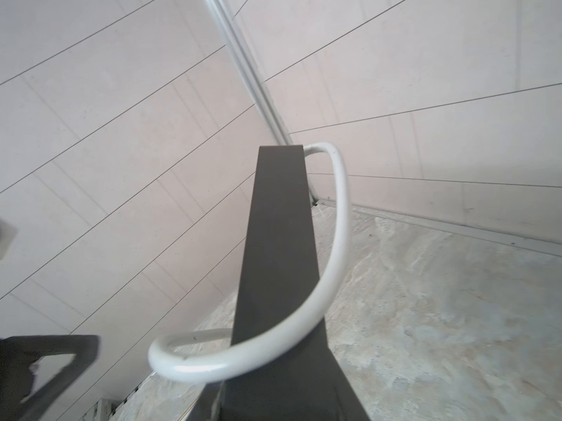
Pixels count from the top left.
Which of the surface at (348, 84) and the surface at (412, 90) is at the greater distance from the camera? The surface at (348, 84), it's more distant.
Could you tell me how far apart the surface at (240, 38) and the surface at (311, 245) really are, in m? Straight line: 0.579m.
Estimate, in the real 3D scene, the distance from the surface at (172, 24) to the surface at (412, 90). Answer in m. It's about 0.476m.
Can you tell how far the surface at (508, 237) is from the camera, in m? 0.354m, roughly.
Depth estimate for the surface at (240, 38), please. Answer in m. It's roughly 0.538m from the lens.
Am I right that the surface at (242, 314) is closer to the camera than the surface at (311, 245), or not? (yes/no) Yes
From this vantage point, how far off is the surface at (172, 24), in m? It's roughly 0.494m from the lens.
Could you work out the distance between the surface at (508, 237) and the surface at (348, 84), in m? They're about 0.332m apart.
